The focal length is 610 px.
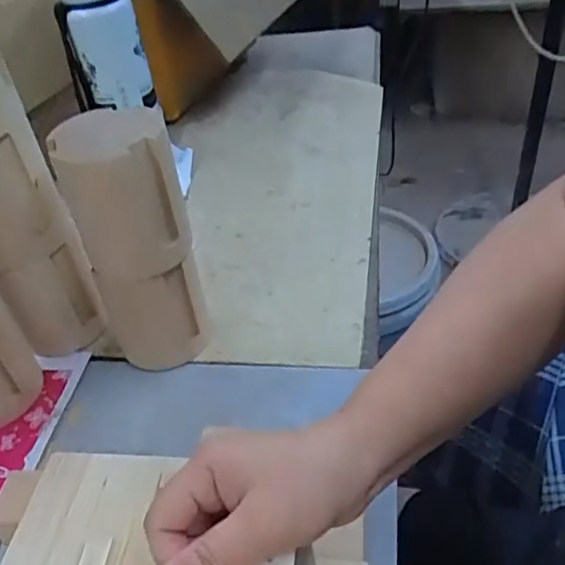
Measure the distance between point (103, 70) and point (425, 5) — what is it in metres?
1.482

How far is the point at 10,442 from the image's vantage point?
1.515 ft

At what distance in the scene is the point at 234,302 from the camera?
0.548m

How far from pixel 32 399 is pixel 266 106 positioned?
0.514 metres

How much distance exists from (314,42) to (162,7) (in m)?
0.422

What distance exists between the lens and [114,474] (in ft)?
1.283

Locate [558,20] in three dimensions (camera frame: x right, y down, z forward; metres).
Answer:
(0.772, -0.734, 1.697)

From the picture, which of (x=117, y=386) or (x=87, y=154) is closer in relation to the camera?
(x=87, y=154)

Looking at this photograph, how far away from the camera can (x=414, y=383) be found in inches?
11.05

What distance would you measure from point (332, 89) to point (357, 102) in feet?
0.235

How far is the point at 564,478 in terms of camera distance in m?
0.656

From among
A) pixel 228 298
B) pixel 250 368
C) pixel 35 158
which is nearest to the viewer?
pixel 35 158

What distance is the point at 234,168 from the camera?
750 millimetres

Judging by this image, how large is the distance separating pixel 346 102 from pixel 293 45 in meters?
0.286

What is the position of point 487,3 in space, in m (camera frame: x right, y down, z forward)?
(0.636, -0.864, 1.877)

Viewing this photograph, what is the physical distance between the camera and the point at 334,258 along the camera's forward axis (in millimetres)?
576

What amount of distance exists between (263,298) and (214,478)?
0.297 metres

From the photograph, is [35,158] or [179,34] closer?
[35,158]

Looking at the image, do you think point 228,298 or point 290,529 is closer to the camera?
point 290,529

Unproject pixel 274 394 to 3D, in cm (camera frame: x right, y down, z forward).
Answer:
(-0.7, 8.8, 47.8)

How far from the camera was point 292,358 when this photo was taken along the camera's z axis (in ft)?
1.626

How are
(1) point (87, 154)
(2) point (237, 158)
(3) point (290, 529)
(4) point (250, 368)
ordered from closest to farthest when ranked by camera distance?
(3) point (290, 529), (1) point (87, 154), (4) point (250, 368), (2) point (237, 158)

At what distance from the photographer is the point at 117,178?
393 mm
